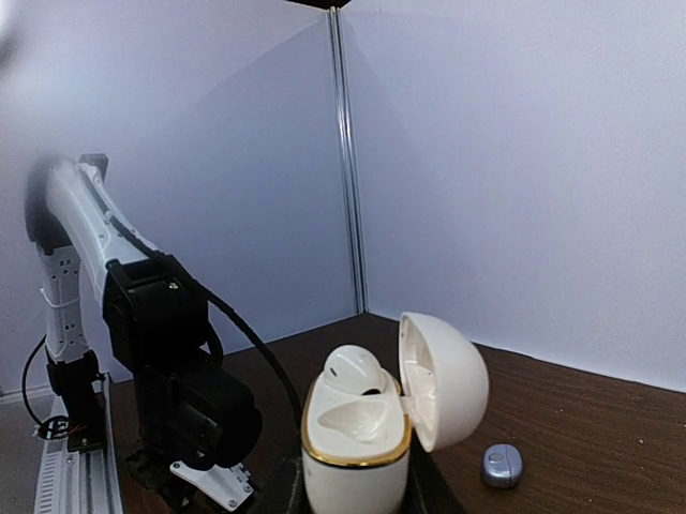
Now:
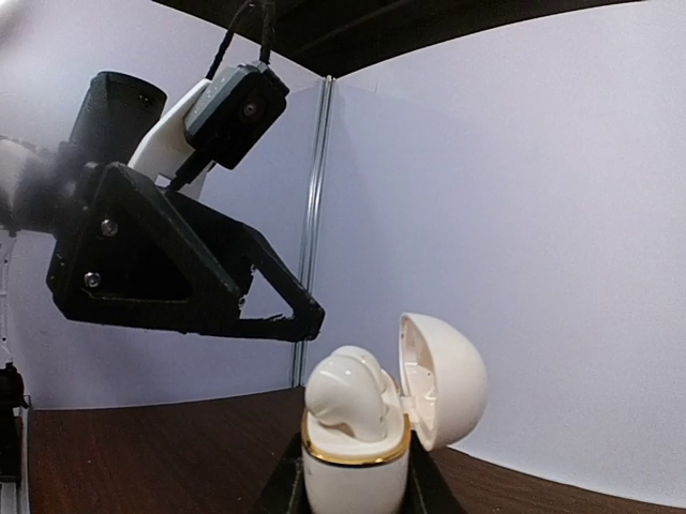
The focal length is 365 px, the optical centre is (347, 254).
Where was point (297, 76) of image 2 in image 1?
[300, 15]
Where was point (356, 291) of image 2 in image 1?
[402, 208]
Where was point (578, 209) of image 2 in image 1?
[603, 89]
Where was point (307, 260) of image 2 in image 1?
[350, 188]
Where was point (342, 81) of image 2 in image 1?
[346, 9]
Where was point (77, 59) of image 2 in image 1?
[80, 59]
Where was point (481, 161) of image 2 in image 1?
[497, 57]
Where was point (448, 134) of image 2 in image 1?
[459, 37]
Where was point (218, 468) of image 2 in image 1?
[288, 400]
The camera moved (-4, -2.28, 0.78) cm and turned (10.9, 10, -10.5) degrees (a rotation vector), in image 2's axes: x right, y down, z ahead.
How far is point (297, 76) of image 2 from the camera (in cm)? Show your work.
Match in image 1: (300, 15)
Lens distortion: too large to triangulate
Depth by eye ≈ 97.1 cm
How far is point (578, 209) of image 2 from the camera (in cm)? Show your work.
Match in image 1: (603, 89)
Lens distortion: too large to triangulate
Depth by eye ≈ 55.8 cm
